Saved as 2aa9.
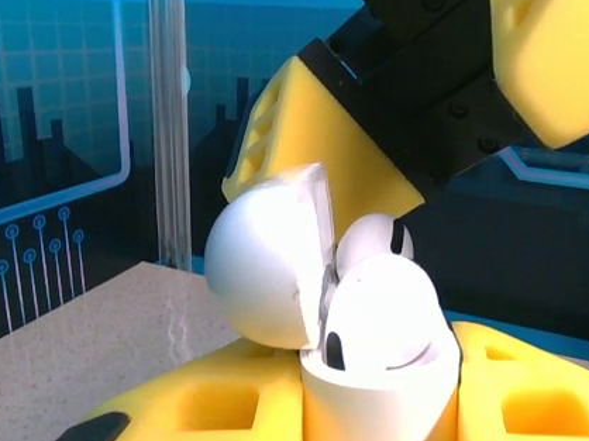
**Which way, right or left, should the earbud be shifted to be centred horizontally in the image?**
left

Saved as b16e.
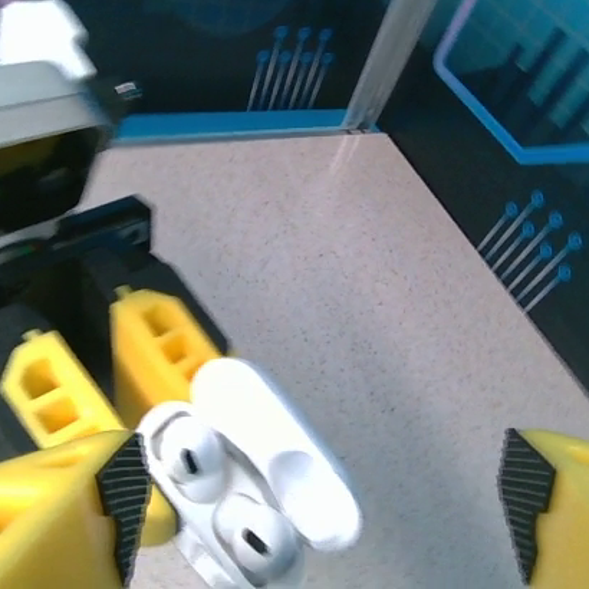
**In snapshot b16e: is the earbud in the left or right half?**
left

